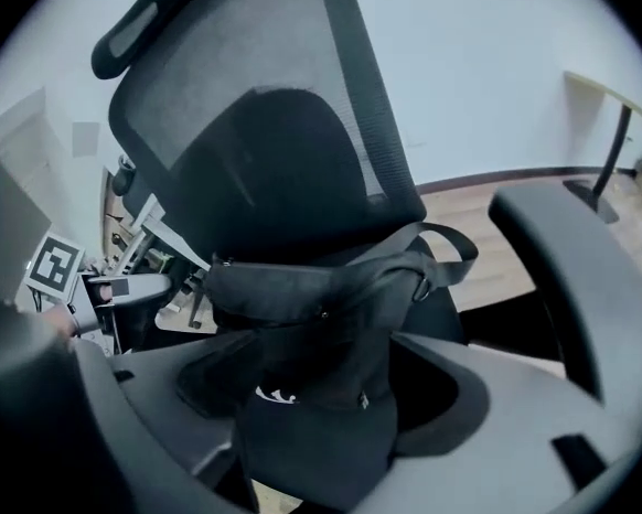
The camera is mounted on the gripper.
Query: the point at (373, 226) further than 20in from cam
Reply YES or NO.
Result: NO
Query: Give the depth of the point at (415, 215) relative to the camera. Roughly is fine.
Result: 0.26m
